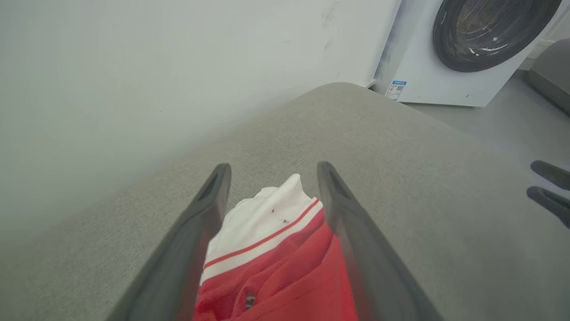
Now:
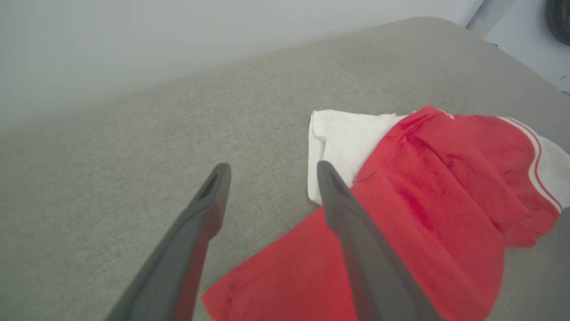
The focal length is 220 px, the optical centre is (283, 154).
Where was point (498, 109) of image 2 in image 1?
[404, 181]
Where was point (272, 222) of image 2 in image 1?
out of view
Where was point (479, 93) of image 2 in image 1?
[384, 168]
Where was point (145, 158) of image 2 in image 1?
out of view
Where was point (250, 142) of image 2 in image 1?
hidden
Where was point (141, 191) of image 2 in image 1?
out of view
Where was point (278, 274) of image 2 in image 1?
out of view
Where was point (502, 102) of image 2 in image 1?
[407, 171]
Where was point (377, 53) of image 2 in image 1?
[282, 143]
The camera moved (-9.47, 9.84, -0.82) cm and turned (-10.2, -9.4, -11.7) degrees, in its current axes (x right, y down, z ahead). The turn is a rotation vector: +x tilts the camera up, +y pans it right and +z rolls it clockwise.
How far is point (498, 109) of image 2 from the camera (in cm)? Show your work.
Same point in image 1: (404, 181)
Lens distortion: too large to triangulate
Depth ≈ 32.2 cm
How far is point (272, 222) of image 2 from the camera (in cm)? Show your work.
Same point in image 1: out of view, so can't triangulate
Depth ≈ 20.6 cm
